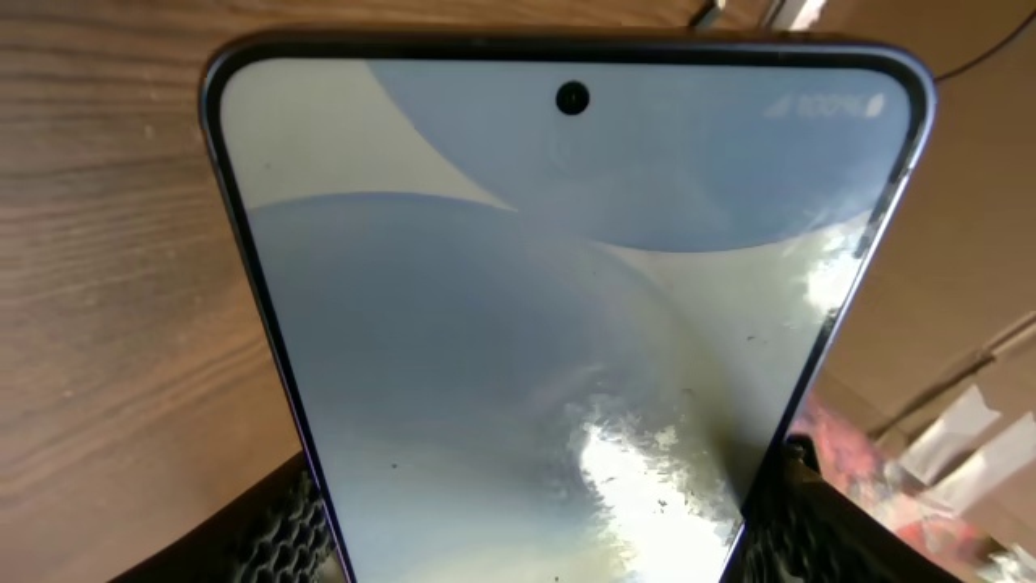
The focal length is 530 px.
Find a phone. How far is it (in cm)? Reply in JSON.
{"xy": [559, 219], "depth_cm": 6.2}
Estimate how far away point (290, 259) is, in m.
0.064
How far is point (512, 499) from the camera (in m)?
0.088
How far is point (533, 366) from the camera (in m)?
0.073
